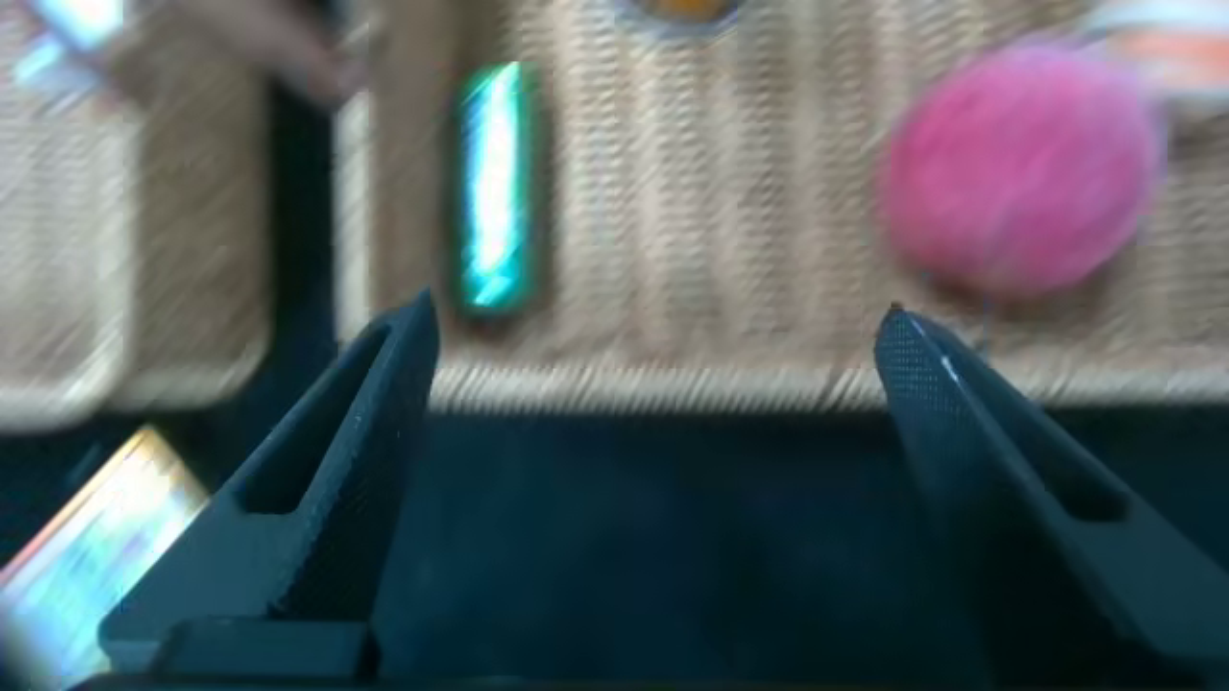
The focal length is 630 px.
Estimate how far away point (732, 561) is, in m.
0.229
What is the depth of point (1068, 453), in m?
0.088
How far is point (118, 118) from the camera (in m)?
0.182
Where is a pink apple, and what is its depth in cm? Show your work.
Pixel: (1024, 171)
Opposite edges: (913, 107), (1138, 220)
Apparent size = sqrt((1138 - 913)^2 + (220 - 107)^2) = 252 px
Actual size: about 6.2 cm
Distance = focal length * actual size / apparent size = 630 * 6.2 / 252 = 15.5 cm
